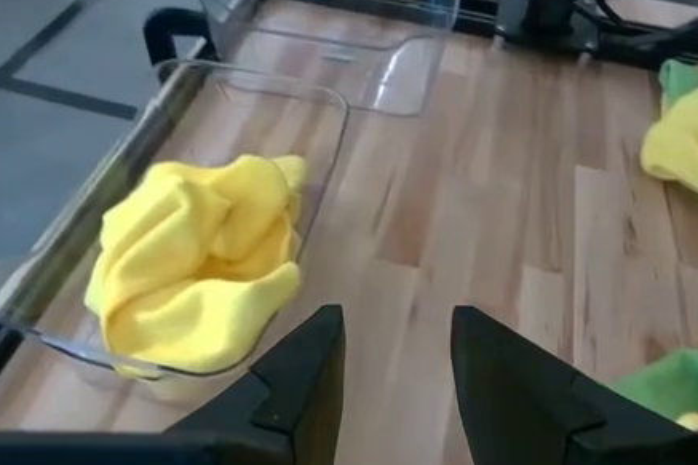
Query: Should the green towel near (678, 387) be slid right or left to be centred horizontally, assuming the camera doesn't move?
Result: left
Query: Is the separate yellow towel near (195, 277) situated farther than 41 cm from the tips of the gripper's fingers, straight-line? (Y/N)
Result: N
Query: Taking the green towel near (678, 387) as the starting point, is the separate yellow towel near (195, 277) up or down in the frame?
Result: up
